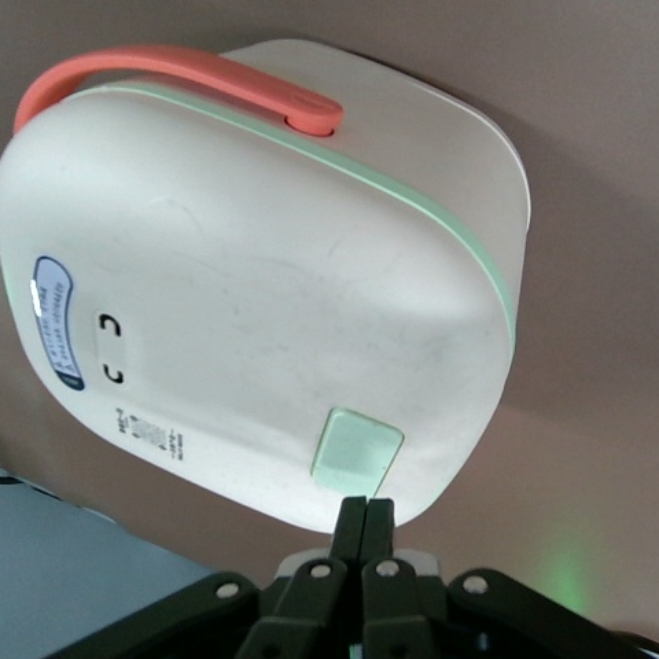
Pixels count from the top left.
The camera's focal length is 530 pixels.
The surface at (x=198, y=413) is 18.7 centimetres above the table.
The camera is 30.0 centimetres above the table.
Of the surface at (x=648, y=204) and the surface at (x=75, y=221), the surface at (x=75, y=221) is higher.
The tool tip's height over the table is 21.2 centimetres.
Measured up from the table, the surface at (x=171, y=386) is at 18.7 centimetres.
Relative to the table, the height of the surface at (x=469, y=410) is 17.1 centimetres.
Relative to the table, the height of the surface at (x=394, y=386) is 18.2 centimetres.
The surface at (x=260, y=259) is 18.1 centimetres above the table.
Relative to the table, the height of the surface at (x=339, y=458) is 18.6 centimetres.
